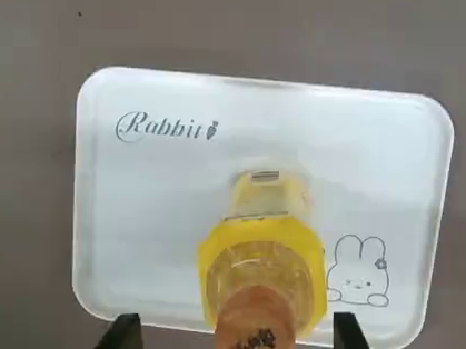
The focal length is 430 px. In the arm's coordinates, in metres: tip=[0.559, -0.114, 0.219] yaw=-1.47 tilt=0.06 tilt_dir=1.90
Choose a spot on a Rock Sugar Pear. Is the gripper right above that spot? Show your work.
Rock Sugar Pear: pixel (261, 277)
Spot straight below the gripper: (240, 323)
Offset right in the picture ≈ 0.007 m
Offset up in the picture ≈ 0.010 m
Picture right, in the arm's axes = (cos(yaw), sin(yaw)) = (cos(-1.47), sin(-1.47)) = (0.101, -0.995)
Picture up, in the arm's axes = (-sin(yaw), cos(yaw)) = (0.995, 0.101)
Move = offset right × picture right + offset up × picture up = 0.007 × (0.101, -0.995) + 0.010 × (0.995, 0.101) = (0.011, -0.006) m
Goal = tip + move = (0.559, -0.114) + (0.011, -0.006) = (0.570, -0.120) m
Distance to move = √(0.011² + (-0.006)²) = 0.013 m
Lined up (within 0.02 m)? 0.013 < 0.02, so yes
